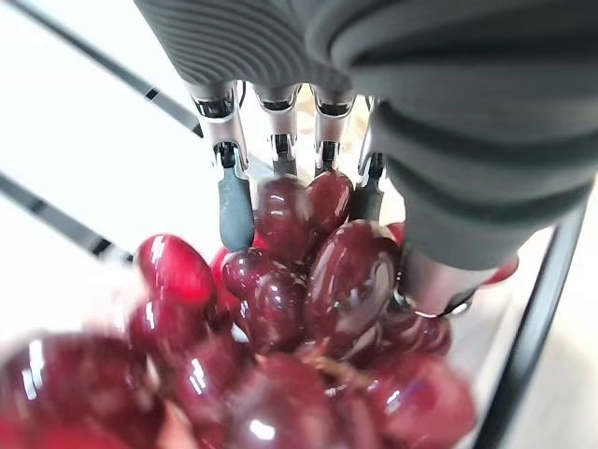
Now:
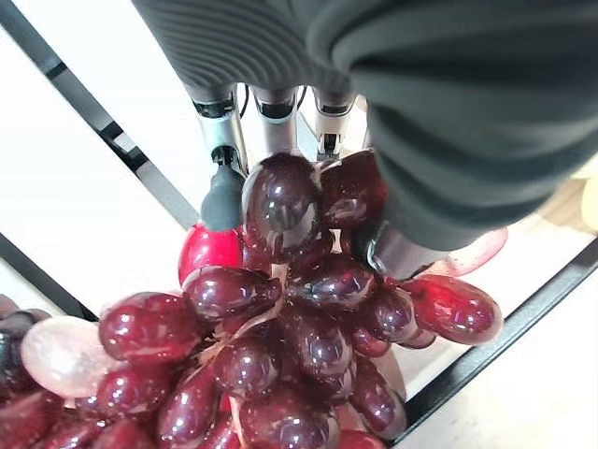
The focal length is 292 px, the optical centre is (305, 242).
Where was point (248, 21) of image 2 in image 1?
on the gripper
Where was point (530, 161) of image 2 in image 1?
on the gripper
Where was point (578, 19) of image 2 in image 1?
on the gripper
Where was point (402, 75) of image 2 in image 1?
on the gripper
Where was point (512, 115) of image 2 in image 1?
on the gripper
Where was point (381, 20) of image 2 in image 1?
on the gripper
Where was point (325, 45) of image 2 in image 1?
on the gripper
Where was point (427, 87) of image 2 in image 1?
on the gripper
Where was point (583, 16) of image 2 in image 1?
on the gripper
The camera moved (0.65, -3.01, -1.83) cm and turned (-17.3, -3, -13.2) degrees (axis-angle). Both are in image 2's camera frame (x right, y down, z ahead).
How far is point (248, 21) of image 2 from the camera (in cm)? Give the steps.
Same point in image 1: it moves with the camera, so can't triangulate
Estimated depth ~ 5.7 cm
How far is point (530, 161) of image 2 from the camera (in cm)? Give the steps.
Same point in image 1: it moves with the camera, so can't triangulate
Estimated depth ~ 4.6 cm
